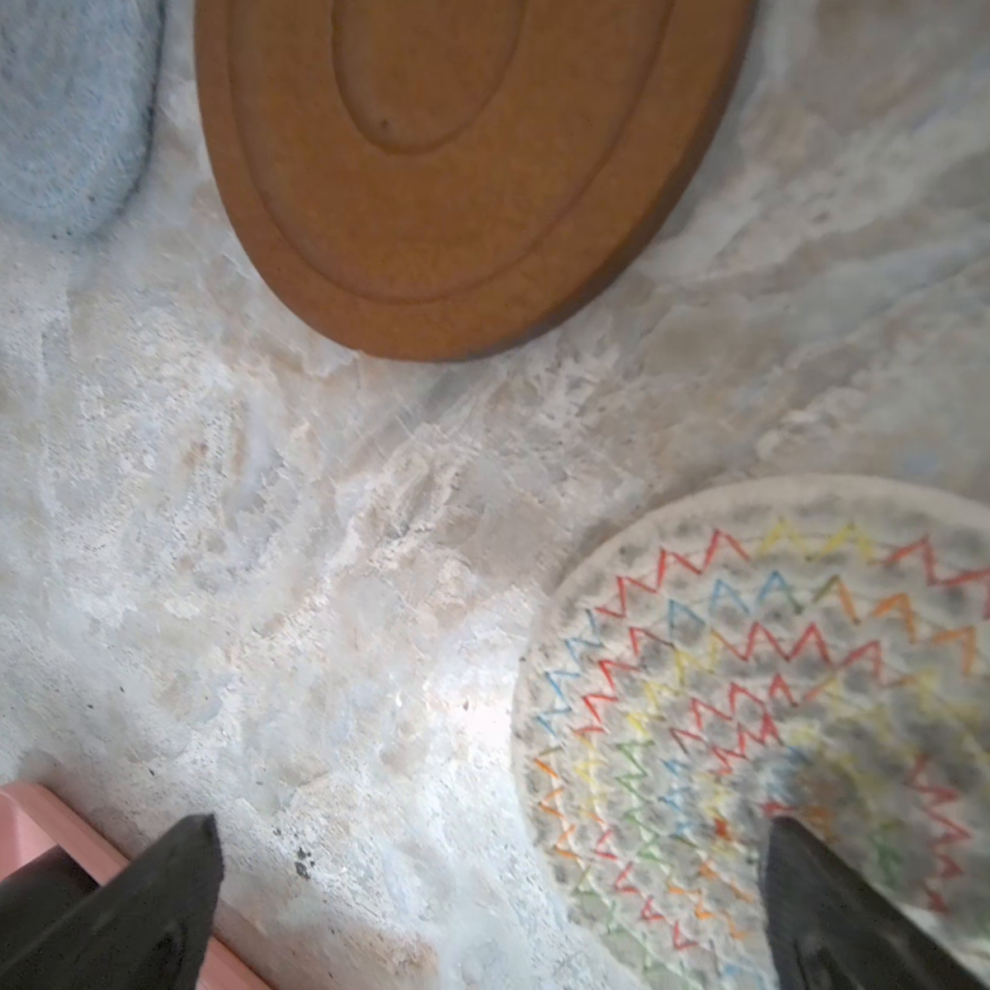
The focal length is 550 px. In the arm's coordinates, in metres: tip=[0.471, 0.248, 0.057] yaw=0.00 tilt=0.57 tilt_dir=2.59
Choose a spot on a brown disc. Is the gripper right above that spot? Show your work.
Brown disc: at (457, 153)
Where the gripper would land: (535, 759)
Gap right in the image ~ -0.014 m
Gap up in the image ~ 0.111 m
Image right, in the arm's axes = (cos(yaw), sin(yaw)) = (cos(0.00), sin(0.00)) = (1.000, 0.000)
Image up, in the arm's axes = (-sin(yaw), cos(yaw)) = (0.000, 1.000)
Move = gap right * image right + gap up * image up = -0.014 * (1.000, 0.000) + 0.111 * (0.000, 1.000) = (-0.014, 0.111) m
Goal = tip + move = (0.471, 0.248) + (-0.014, 0.111) = (0.457, 0.359) m
Distance to move = sqrt((-0.014)**2 + 0.111**2) = 0.112 m
Lined up (within 0.02 m)? 0.112 >= 0.02, so no
